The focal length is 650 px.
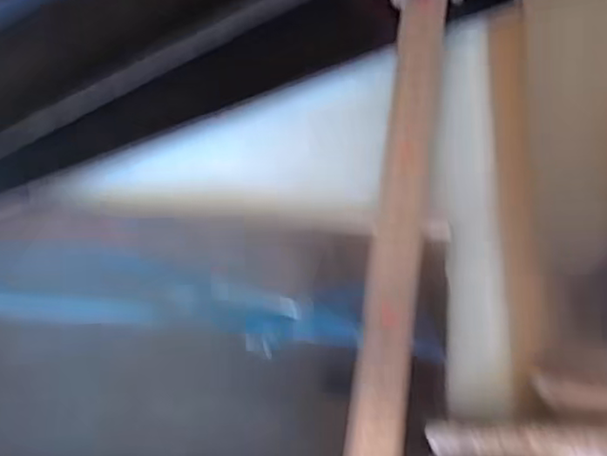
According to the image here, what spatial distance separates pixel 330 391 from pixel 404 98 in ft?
0.603

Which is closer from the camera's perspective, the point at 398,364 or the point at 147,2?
the point at 398,364

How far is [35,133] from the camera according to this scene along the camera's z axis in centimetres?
39.3

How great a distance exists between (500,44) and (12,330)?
1.143 feet

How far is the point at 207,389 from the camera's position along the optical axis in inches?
14.28

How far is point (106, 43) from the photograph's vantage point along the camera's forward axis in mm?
396

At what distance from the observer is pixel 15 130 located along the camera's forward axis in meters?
0.395

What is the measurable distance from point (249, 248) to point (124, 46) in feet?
0.475

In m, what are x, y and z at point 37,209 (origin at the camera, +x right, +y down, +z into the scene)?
(-0.158, -0.011, 0.390)

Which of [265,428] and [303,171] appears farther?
[303,171]

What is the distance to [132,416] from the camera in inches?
14.27

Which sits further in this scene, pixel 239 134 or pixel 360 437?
pixel 239 134

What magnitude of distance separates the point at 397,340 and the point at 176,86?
20.4 centimetres

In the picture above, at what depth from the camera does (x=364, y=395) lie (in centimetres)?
36.2

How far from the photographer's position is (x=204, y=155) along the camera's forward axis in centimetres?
39.5

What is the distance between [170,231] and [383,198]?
0.130 m

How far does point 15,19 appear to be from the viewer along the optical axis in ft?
1.348

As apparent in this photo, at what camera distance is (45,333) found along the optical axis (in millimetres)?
380

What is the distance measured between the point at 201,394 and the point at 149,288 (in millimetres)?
69

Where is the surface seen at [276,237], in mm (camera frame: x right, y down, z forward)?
(-16, 6, 389)

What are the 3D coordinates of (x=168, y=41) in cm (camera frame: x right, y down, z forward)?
(-8.3, -11.5, 39.9)
